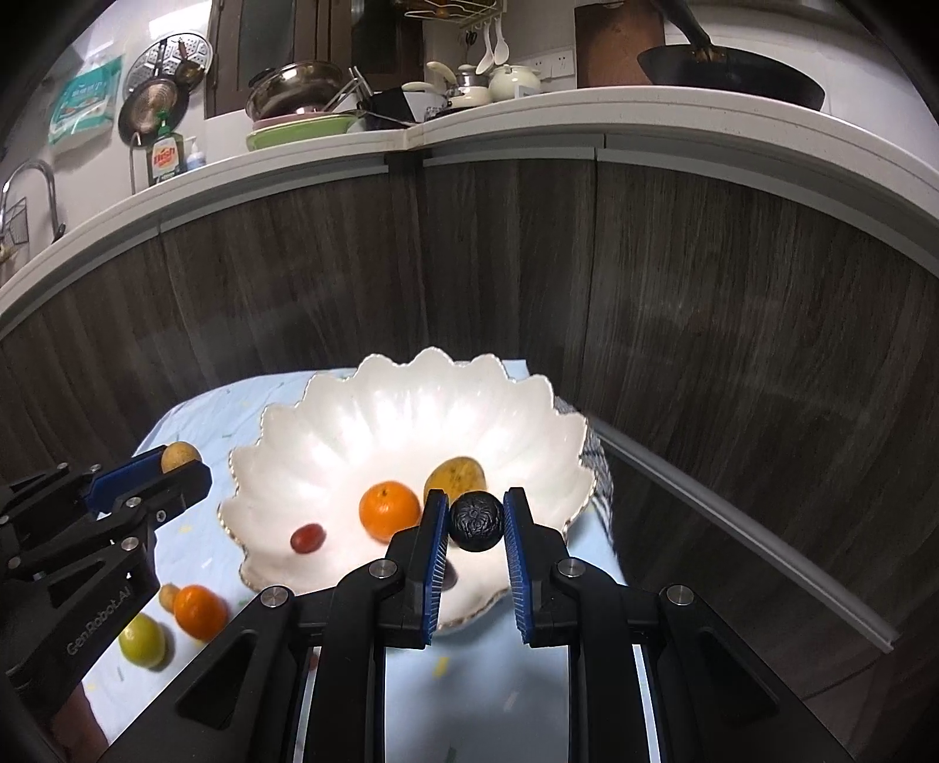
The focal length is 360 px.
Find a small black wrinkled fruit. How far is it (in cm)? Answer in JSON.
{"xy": [474, 512], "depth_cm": 11.4}
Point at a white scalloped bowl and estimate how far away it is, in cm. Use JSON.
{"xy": [386, 422], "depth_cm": 36.1}
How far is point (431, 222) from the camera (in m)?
0.569
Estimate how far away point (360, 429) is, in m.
0.353
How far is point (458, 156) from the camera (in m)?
0.442
